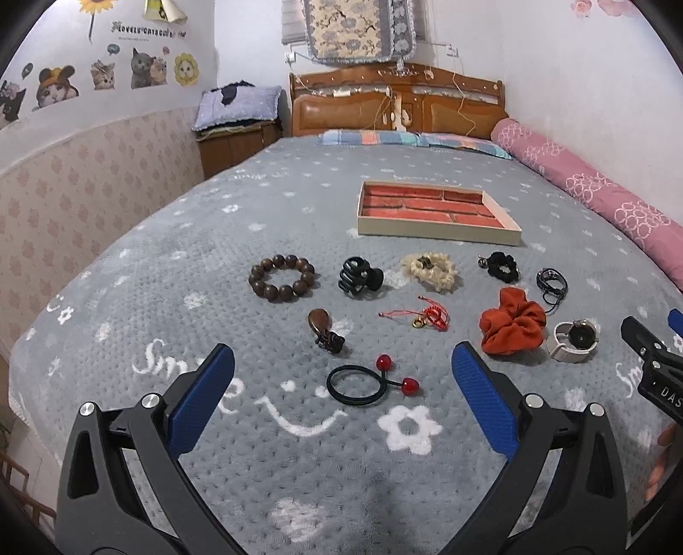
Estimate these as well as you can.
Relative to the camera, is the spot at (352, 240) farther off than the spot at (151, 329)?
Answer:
yes
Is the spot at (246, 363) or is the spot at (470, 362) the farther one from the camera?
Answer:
the spot at (246, 363)
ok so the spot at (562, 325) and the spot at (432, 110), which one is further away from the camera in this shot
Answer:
the spot at (432, 110)
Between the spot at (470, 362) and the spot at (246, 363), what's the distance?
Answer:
21.2 cm
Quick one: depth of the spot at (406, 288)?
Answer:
34.2 cm
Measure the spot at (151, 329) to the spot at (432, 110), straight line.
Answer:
209.2 cm
